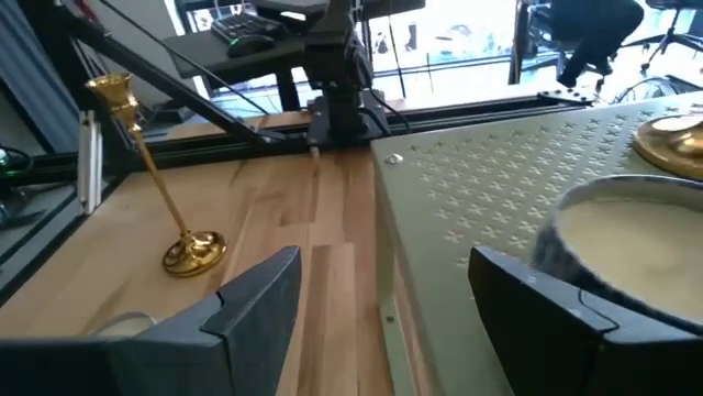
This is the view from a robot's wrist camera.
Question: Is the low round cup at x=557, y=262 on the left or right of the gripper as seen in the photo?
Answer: Right.

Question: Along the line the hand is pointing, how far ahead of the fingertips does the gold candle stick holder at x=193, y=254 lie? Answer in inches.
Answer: 9.0 inches.

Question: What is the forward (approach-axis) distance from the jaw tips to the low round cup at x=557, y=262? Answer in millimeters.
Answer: 6 millimeters.

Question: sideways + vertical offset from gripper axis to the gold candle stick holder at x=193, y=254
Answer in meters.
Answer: Left 0.183 meters / down 0.128 meters.

